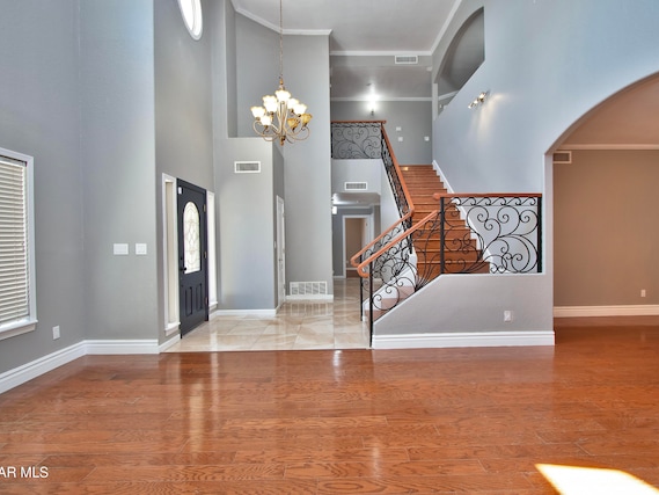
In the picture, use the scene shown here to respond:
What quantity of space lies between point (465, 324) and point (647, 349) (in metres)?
2.20

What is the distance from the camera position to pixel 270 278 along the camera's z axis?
21.8 feet

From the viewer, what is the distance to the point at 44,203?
386cm

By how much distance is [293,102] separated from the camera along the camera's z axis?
195 inches

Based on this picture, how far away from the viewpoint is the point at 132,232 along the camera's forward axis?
442cm

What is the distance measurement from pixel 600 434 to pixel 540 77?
406cm

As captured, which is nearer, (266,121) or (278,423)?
(278,423)

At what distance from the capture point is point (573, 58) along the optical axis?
384cm

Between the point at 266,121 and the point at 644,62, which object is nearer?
the point at 644,62

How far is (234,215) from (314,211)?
2043mm

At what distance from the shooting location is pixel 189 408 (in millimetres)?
2958

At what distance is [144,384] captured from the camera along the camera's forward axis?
3.51 m

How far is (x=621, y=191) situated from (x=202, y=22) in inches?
301

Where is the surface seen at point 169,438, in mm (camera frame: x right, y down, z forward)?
(-1108, 1328, 2503)

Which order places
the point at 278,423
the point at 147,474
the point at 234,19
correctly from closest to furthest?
the point at 147,474
the point at 278,423
the point at 234,19

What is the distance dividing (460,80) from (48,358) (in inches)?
431

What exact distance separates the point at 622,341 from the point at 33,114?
7.37 m

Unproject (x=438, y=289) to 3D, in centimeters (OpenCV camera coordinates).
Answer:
(136, 52, 440)

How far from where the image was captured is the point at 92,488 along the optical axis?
202 cm

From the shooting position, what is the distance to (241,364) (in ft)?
13.1

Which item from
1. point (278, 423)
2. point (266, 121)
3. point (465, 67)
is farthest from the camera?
point (465, 67)

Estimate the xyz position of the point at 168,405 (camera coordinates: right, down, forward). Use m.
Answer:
(-1.35, 1.33, 3.04)

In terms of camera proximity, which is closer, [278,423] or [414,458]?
[414,458]
